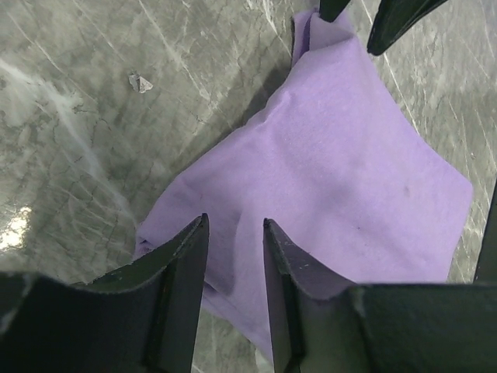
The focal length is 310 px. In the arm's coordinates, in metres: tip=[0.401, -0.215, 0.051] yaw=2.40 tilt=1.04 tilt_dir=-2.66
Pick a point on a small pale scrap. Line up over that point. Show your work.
Small pale scrap: at (140, 85)
Going straight down, the gripper lands at: (217, 222)
Error right in the image ~ -0.041 m
Error up in the image ~ 0.074 m
Image right, in the arm's axes = (cos(yaw), sin(yaw)) = (cos(2.40), sin(2.40)) = (-0.737, 0.675)
Image up, in the arm's axes = (-sin(yaw), cos(yaw)) = (-0.675, -0.737)
Move = error right * image right + error up * image up = -0.041 * (-0.737, 0.675) + 0.074 * (-0.675, -0.737) = (-0.020, -0.082) m
Target = tip + move = (0.401, -0.215) + (-0.020, -0.082) = (0.381, -0.297) m
Length of the move = sqrt((-0.020)**2 + (-0.082)**2) = 0.084 m
Lined up already (within 0.02 m)? 0.084 >= 0.02, so no
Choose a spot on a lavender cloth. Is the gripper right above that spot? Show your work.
Lavender cloth: at (330, 162)
Going straight down, the gripper lands at: (217, 222)
Error right in the image ~ 0.064 m
Error up in the image ~ 0.035 m
Image right, in the arm's axes = (cos(yaw), sin(yaw)) = (cos(2.40), sin(2.40)) = (-0.737, 0.675)
Image up, in the arm's axes = (-sin(yaw), cos(yaw)) = (-0.675, -0.737)
Move = error right * image right + error up * image up = 0.064 * (-0.737, 0.675) + 0.035 * (-0.675, -0.737) = (-0.071, 0.017) m
Target = tip + move = (0.401, -0.215) + (-0.071, 0.017) = (0.330, -0.198) m
Length of the move = sqrt((-0.071)**2 + 0.017**2) = 0.073 m
Lined up (within 0.02 m)? 0.073 >= 0.02, so no
